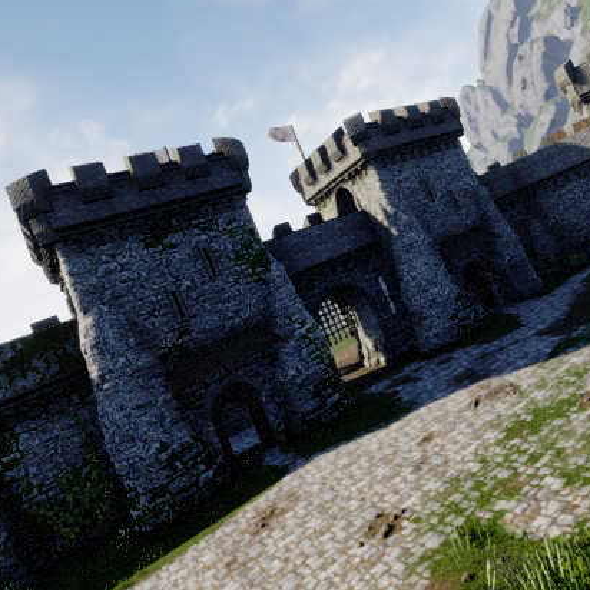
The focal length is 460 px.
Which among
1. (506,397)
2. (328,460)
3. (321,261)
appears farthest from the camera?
(321,261)

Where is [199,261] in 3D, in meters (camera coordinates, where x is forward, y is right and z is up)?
(25.88, -5.04, 2.02)

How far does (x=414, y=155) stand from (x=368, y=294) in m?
11.2

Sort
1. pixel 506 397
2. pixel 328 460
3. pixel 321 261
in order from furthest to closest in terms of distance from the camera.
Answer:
pixel 321 261 > pixel 328 460 > pixel 506 397

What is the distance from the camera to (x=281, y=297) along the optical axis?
88.9ft

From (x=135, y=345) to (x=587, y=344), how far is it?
20.5 metres

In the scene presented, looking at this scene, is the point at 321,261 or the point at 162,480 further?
the point at 321,261

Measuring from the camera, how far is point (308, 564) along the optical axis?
43.3 ft

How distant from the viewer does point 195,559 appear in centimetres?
1690

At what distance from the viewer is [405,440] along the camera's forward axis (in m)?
17.8

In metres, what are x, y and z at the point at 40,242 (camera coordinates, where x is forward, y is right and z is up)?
(23.22, -11.76, 2.68)

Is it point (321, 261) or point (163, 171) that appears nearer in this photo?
point (163, 171)

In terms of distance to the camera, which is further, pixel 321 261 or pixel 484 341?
pixel 321 261

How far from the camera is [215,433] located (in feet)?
81.3

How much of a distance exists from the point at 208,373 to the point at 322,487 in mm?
9154

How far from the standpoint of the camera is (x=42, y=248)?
25.0 m

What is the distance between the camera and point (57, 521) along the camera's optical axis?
81.1 feet

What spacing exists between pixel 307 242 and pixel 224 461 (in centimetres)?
1439

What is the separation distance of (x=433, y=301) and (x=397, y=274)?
142 inches

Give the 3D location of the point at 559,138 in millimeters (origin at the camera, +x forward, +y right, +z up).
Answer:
(38962, 24984, 14839)

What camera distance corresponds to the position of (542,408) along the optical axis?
1489 centimetres

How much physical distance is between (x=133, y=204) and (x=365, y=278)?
16.7 metres

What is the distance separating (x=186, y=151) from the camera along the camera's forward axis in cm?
2545
